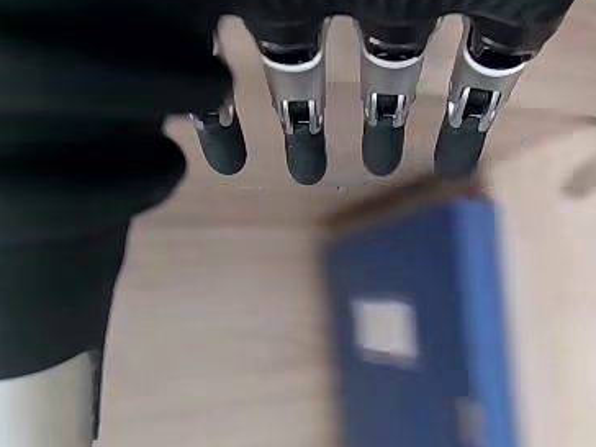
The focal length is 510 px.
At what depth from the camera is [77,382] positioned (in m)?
0.07

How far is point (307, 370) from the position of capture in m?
0.50

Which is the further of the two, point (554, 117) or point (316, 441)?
point (316, 441)

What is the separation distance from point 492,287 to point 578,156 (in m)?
0.10

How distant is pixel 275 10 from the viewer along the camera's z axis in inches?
2.86

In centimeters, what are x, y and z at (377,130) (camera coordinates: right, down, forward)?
(2.3, -2.8, 15.8)

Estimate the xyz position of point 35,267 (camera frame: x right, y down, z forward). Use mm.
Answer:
(-31, 5, 60)

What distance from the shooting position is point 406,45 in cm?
11.2

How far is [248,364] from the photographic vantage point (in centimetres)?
46.2

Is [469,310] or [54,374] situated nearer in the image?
[54,374]

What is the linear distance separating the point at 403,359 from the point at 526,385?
101 mm

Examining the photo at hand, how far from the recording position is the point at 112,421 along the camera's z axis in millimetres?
391

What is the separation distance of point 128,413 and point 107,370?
4.1 centimetres

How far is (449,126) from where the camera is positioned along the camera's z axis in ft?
0.50

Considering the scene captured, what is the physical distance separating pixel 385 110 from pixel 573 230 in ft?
0.74

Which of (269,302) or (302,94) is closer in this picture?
(302,94)

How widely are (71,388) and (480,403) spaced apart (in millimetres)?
347

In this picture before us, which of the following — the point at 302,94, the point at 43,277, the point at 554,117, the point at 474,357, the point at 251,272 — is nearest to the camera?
the point at 43,277

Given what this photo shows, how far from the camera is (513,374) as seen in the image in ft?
1.18

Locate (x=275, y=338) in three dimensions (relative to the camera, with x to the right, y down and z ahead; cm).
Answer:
(-2.2, 10.9, 48.1)

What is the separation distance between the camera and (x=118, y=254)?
2.80 inches

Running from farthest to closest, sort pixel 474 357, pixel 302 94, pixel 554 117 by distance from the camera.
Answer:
1. pixel 474 357
2. pixel 554 117
3. pixel 302 94
